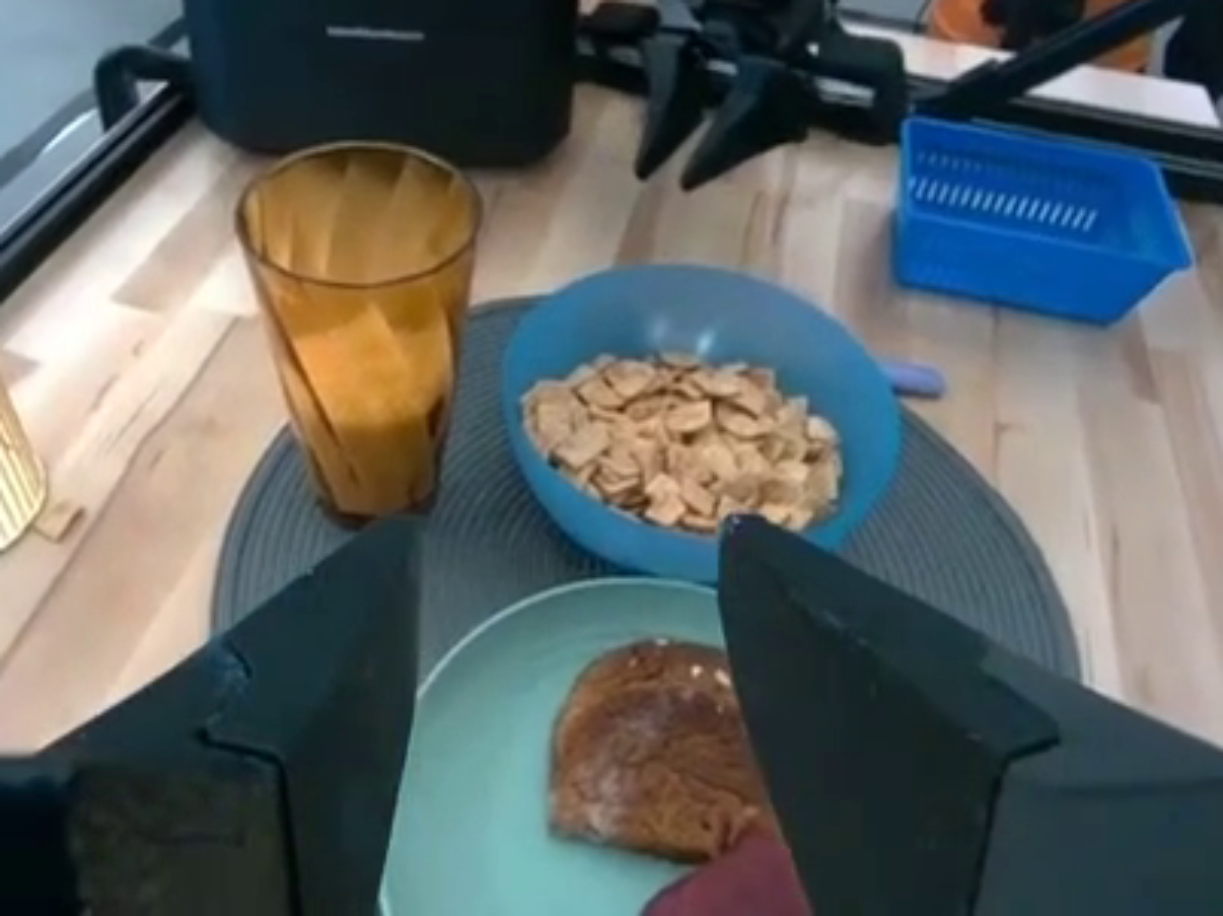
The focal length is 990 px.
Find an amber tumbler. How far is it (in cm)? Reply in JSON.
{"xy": [363, 208], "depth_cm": 40.0}
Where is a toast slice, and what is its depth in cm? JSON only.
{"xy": [652, 771], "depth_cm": 35.5}
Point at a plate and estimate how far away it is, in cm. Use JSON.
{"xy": [479, 859], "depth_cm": 34.4}
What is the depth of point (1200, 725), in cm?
39.8
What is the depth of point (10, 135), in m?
2.20
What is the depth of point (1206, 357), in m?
0.56
